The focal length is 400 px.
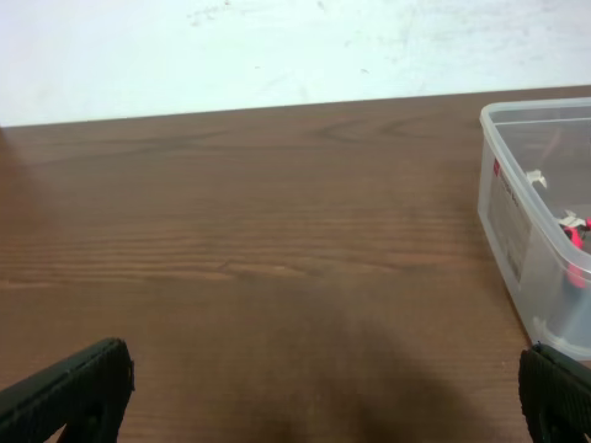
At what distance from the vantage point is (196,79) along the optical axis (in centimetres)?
59.1

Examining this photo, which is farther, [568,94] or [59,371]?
[568,94]

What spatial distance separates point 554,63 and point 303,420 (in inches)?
22.27

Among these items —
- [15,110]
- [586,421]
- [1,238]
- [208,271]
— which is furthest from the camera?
[15,110]

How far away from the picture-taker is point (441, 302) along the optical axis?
0.290 meters

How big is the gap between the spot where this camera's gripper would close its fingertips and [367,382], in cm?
17.4

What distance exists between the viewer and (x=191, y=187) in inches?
18.13

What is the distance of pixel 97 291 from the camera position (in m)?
0.351

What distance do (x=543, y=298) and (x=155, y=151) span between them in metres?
0.477

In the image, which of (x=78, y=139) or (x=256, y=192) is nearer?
(x=256, y=192)

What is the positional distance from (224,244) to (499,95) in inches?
17.44

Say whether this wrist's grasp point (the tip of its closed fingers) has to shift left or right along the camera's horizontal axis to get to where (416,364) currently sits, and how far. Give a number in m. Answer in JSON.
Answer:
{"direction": "right", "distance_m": 0.072}

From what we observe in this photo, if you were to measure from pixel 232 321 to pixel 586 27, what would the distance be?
22.51 inches

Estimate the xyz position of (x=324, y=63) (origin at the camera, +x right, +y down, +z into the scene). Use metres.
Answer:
(0.041, -0.221, 0.556)

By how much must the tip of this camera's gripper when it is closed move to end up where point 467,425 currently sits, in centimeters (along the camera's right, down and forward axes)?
(9.2, 8.3, 12.6)

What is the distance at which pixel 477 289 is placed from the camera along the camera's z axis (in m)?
0.293

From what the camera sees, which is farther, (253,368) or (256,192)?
(256,192)

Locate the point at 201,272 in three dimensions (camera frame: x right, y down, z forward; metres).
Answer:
(-0.080, 0.044, 0.350)

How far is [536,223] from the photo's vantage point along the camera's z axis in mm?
204

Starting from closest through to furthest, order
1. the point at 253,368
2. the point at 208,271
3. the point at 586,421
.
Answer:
1. the point at 586,421
2. the point at 253,368
3. the point at 208,271

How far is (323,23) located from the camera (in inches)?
20.61

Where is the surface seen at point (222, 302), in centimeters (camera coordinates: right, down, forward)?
(-5.7, 6.4, 32.2)

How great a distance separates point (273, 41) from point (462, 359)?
46.5 centimetres

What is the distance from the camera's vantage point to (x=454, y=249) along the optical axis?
1.083 ft

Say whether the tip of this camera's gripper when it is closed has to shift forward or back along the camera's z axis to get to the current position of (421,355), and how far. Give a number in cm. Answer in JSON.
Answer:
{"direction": "forward", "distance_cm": 16.4}

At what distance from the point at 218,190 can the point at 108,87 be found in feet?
0.989

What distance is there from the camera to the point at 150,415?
10.08 inches
